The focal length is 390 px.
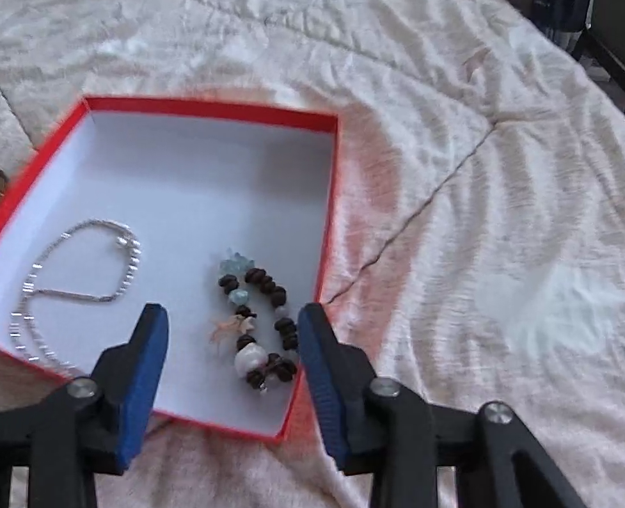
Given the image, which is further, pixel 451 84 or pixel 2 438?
pixel 451 84

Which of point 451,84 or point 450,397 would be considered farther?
point 451,84

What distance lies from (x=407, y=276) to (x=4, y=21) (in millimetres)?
844

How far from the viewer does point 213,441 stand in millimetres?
176

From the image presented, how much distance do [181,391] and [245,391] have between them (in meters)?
0.034

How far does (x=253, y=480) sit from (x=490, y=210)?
21.2cm

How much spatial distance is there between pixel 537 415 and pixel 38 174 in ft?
1.144

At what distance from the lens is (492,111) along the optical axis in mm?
305

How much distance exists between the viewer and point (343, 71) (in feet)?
1.093

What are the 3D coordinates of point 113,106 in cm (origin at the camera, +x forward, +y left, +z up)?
(26.4, 15.4, 11.5)

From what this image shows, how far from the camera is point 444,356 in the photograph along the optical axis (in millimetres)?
195

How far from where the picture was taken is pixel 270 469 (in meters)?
0.169

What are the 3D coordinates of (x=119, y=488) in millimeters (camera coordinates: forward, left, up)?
(155, 89, -122)

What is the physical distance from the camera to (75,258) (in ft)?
0.731

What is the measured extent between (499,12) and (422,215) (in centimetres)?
38.1

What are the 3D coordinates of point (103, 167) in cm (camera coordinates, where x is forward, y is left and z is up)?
(26.6, 15.9, 6.5)

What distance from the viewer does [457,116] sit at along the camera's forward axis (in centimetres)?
29.9

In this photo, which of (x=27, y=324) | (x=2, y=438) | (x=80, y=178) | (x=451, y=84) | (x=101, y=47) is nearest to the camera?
(x=2, y=438)

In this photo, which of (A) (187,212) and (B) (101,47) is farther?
(B) (101,47)

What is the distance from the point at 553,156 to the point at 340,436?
0.299m

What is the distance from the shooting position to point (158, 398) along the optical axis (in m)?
0.187

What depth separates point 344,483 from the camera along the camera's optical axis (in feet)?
0.532

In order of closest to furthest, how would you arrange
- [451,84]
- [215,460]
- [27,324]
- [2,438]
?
[2,438] < [215,460] < [27,324] < [451,84]
